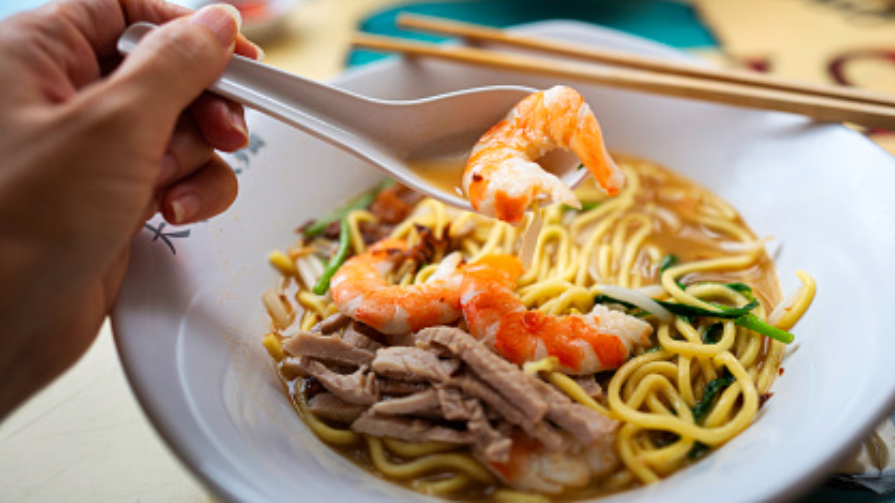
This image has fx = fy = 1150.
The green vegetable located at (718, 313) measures 0.012 m across.
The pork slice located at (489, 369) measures 0.008 m across.
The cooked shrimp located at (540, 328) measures 0.017 m across.
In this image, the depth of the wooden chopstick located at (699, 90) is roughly 0.421 m.
